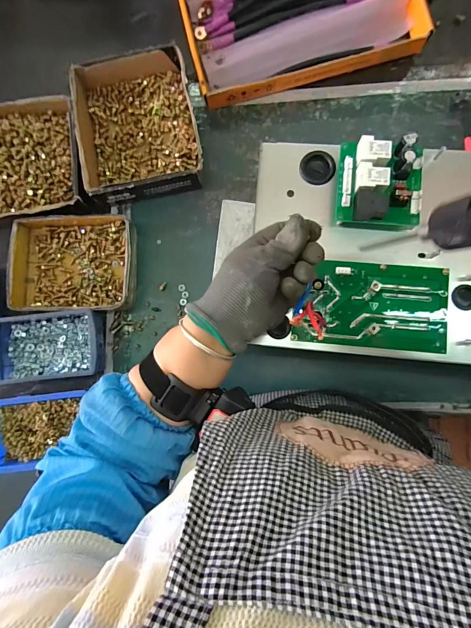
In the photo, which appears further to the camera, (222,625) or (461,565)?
(461,565)

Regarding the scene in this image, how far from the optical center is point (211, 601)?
0.151 metres

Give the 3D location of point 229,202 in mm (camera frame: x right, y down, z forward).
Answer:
(-7, -134, 394)

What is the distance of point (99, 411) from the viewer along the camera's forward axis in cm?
28.5

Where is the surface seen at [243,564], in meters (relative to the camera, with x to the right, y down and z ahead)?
(0.004, 0.125, 0.164)

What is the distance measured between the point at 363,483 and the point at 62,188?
0.542 m

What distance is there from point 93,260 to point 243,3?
469 millimetres

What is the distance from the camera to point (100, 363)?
1.647ft

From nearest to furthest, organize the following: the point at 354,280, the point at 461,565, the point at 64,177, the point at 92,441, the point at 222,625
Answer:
the point at 222,625
the point at 461,565
the point at 92,441
the point at 354,280
the point at 64,177

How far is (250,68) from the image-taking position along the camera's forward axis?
0.511 meters

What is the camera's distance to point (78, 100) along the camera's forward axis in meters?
0.489

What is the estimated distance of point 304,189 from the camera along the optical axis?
1.300ft

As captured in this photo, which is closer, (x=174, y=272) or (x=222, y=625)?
(x=222, y=625)

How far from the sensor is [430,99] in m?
0.515

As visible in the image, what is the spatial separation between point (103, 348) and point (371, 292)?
0.392 meters

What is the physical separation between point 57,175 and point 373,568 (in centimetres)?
58.4

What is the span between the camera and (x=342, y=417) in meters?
0.367

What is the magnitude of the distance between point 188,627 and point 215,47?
27.11 inches

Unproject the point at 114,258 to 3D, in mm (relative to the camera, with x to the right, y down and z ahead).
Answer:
(-187, -86, 510)

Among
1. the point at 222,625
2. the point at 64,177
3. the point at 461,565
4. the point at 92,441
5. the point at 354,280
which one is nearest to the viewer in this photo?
the point at 222,625

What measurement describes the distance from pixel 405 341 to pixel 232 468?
0.257m

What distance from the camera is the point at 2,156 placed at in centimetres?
49.3
